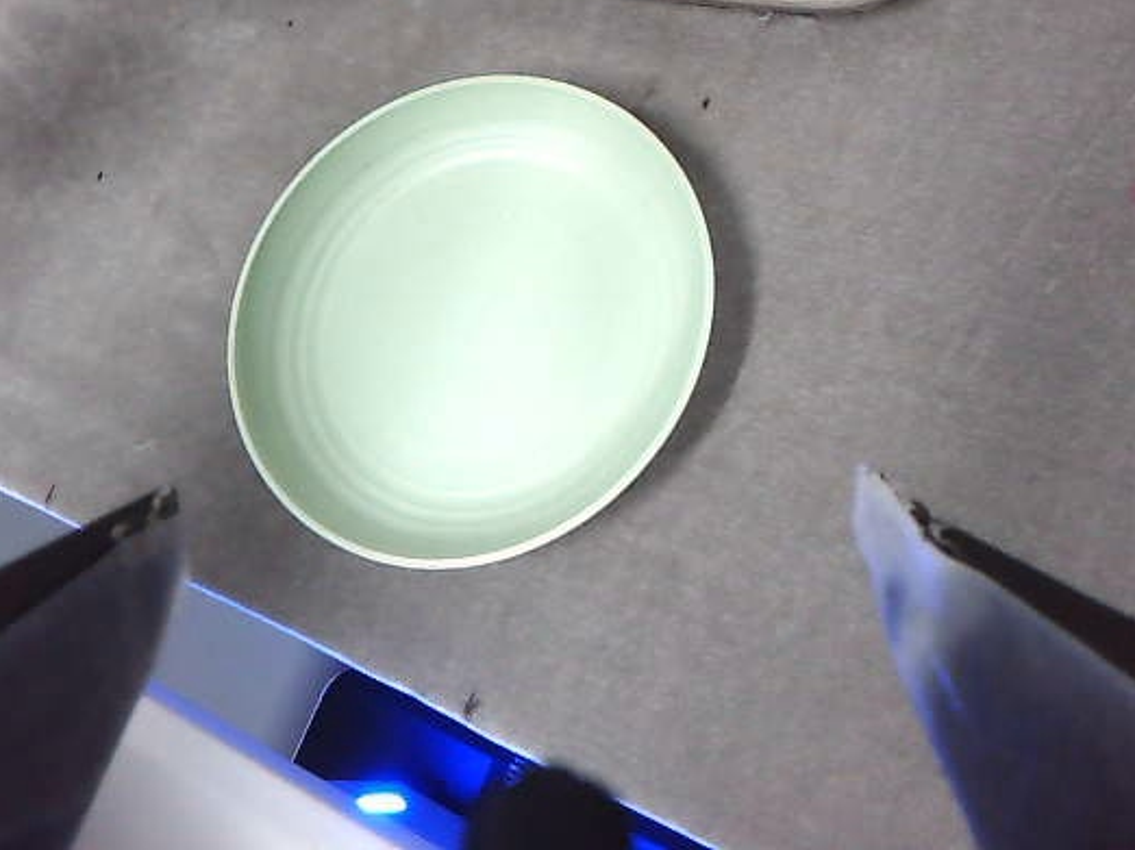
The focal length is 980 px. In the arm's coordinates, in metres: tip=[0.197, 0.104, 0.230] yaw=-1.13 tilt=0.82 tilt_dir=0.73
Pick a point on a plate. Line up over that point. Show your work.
Plate: at (472, 318)
Where the gripper would land: (714, 654)
Offset right in the picture ≈ -0.087 m
Offset up in the picture ≈ 0.126 m
Picture right, in the arm's axes = (cos(yaw), sin(yaw)) = (cos(-1.13), sin(-1.13)) = (0.427, -0.904)
Picture up, in the arm's axes = (-sin(yaw), cos(yaw)) = (0.904, 0.427)
Move = offset right × picture right + offset up × picture up = -0.087 × (0.427, -0.904) + 0.126 × (0.904, 0.427) = (0.077, 0.132) m
Goal = tip + move = (0.197, 0.104) + (0.077, 0.132) = (0.274, 0.236) m
Distance to move = √(0.077² + 0.132²) = 0.153 m
Lined up before the move (within 0.02 m)? 0.153 ≥ 0.02, so no
